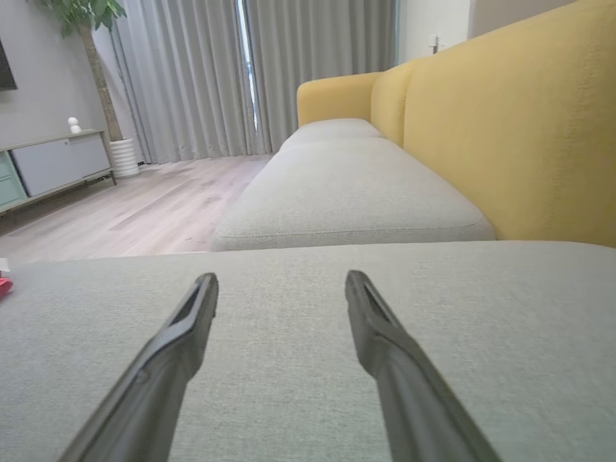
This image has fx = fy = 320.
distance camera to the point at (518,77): 23.4 in
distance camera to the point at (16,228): 73.4 in
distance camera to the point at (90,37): 108.2 in
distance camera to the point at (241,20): 128.3 in
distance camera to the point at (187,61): 133.9 in
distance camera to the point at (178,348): 2.9 in
